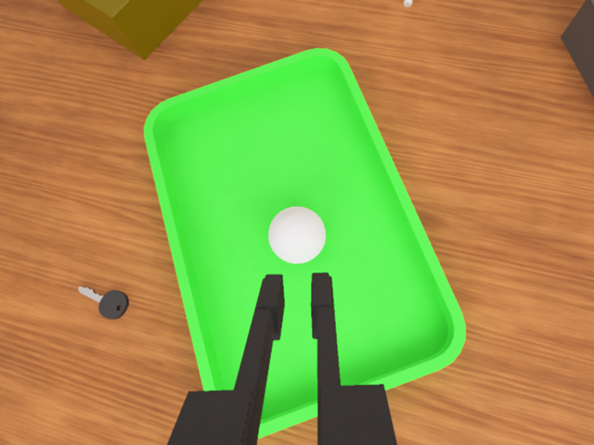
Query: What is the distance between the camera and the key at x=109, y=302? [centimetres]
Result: 29.3 centimetres.
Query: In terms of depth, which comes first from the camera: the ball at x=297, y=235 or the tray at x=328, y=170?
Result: The ball.
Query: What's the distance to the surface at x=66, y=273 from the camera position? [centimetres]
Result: 31.0 centimetres.
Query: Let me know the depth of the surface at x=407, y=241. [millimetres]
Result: 272 millimetres.
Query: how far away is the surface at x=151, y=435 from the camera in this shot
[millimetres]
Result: 265 millimetres.
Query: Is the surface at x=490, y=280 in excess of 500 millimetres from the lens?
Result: No.
